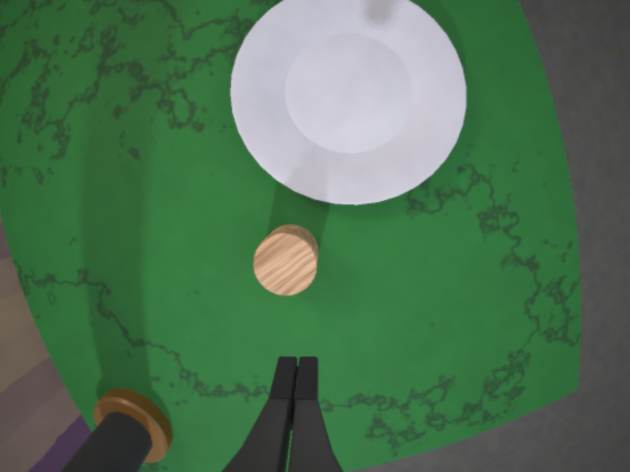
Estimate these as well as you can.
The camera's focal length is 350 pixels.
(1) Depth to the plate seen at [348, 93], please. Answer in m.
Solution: 0.243 m.
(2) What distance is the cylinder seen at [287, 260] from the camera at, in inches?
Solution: Roughly 8.7 in from the viewpoint.
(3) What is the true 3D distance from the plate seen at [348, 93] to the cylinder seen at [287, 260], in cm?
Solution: That's roughly 13.0 cm.
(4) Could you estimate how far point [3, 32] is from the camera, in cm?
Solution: I'd say 23.7 cm.
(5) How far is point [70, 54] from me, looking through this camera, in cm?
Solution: Close to 24.3 cm.
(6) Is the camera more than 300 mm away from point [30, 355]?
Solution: yes
